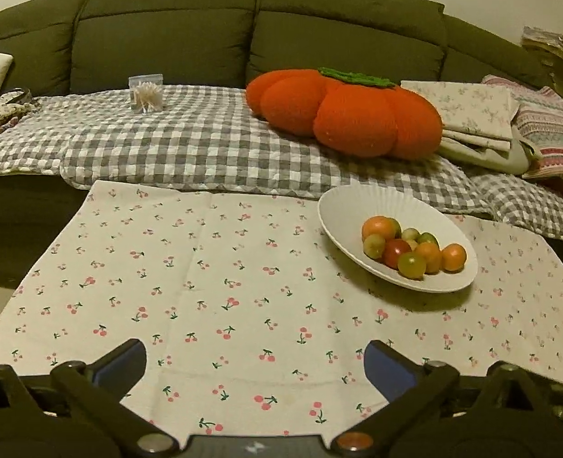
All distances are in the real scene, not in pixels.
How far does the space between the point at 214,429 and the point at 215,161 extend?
364 mm

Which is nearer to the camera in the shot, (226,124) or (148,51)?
(226,124)

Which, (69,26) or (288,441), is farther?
(69,26)

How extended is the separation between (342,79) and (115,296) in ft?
1.58

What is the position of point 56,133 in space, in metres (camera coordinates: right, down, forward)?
(-0.403, -0.186, 0.502)

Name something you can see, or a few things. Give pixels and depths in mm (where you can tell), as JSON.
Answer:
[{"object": "grey checked blanket", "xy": [177, 139], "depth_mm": 483}, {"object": "small clear box", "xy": [145, 94]}, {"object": "cherry-print tablecloth", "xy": [214, 285], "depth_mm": 327}, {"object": "orange pumpkin cushion", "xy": [346, 107], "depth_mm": 466}, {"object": "dark green sofa", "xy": [177, 25], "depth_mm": 825}, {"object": "white ribbed plate", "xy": [355, 212], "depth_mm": 436}]

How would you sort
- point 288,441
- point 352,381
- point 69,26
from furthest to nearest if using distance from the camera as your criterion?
point 69,26 > point 352,381 > point 288,441

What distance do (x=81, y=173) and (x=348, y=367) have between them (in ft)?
1.49

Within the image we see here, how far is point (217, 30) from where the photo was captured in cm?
84.0

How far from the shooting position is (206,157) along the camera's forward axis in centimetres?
47.6

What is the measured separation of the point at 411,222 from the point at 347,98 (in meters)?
0.20

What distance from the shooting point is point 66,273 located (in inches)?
12.03

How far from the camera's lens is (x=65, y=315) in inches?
10.34

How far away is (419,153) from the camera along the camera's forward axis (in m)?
0.51

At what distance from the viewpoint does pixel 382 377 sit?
0.382 ft

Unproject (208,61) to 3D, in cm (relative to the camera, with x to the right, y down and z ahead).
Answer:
(-19.6, -47.7, 85.8)

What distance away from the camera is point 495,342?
0.975 feet

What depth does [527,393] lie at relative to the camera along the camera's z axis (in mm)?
67
